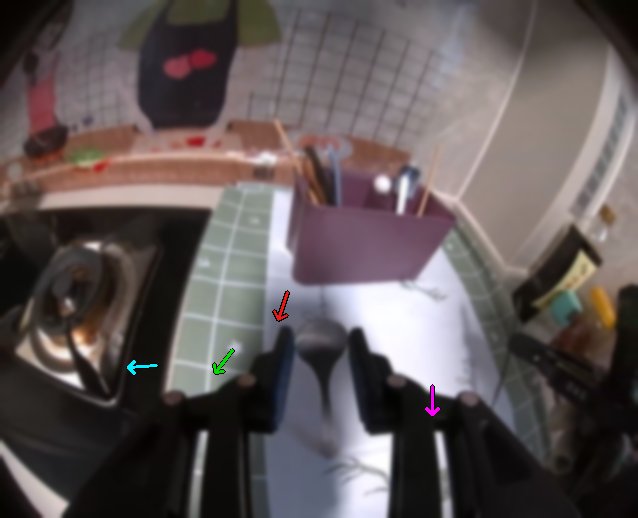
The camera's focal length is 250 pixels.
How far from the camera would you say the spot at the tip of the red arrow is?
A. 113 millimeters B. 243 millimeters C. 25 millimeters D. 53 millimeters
B. 243 millimeters
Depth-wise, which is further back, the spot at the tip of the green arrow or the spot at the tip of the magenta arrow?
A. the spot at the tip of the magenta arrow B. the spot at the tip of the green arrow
B. the spot at the tip of the green arrow
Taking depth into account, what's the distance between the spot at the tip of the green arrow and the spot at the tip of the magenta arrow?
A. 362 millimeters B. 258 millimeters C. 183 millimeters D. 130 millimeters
C. 183 millimeters
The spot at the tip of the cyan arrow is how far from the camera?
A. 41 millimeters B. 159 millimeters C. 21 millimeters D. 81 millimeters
B. 159 millimeters
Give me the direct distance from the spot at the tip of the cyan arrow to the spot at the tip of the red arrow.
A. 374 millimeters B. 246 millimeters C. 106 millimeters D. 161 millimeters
D. 161 millimeters
